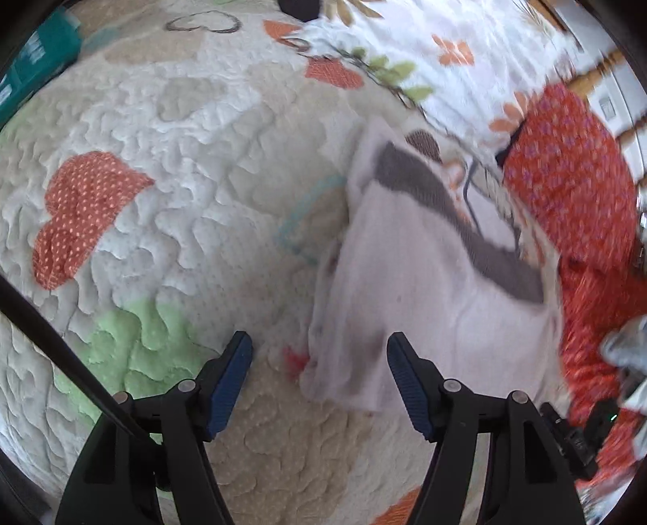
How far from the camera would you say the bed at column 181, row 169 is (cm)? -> 13 centimeters
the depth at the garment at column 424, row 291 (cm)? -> 15 centimeters
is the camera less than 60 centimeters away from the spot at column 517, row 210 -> yes
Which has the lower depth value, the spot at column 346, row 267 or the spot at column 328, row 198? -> the spot at column 346, row 267
